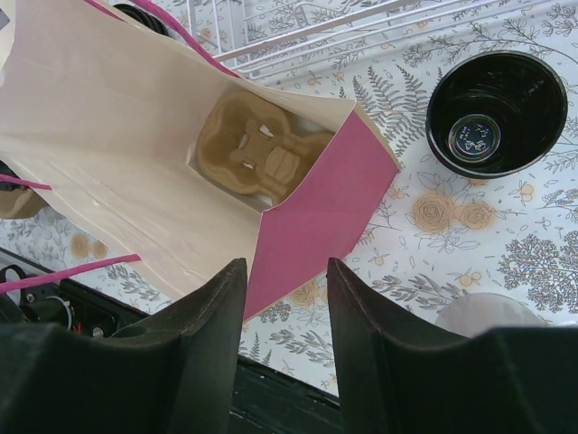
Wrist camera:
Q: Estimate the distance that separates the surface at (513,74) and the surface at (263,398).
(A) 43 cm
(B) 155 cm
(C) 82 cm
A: A
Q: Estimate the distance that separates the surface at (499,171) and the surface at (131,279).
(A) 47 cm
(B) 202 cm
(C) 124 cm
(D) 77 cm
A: A
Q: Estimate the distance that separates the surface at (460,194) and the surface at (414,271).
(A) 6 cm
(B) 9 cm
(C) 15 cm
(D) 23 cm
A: B
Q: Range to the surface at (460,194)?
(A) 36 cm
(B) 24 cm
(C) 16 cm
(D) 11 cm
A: A
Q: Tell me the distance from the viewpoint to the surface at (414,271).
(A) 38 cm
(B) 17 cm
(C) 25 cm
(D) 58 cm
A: A
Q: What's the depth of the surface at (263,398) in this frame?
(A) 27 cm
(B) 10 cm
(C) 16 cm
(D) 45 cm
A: D
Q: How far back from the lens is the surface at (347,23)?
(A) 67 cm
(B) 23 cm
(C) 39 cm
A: C
